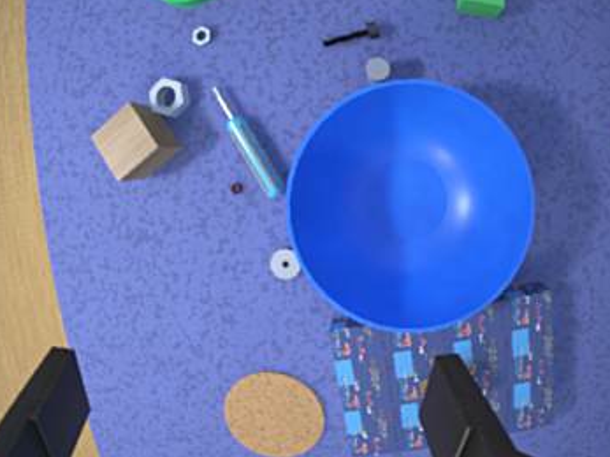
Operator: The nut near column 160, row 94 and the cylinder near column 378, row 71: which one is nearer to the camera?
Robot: Between the nut near column 160, row 94 and the cylinder near column 378, row 71, the lens is nearest to the cylinder.
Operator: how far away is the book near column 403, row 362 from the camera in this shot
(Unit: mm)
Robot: The distance from the camera to the book near column 403, row 362 is 375mm.
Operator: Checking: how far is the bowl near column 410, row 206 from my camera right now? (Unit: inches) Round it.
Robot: Looking through the camera, the bowl near column 410, row 206 is about 15in away.
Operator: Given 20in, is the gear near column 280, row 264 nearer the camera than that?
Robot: Yep
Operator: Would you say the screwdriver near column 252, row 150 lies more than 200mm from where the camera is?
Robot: Yep
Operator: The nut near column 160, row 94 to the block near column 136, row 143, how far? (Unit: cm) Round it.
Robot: Taking depth into account, the nut near column 160, row 94 and the block near column 136, row 143 are 6cm apart.
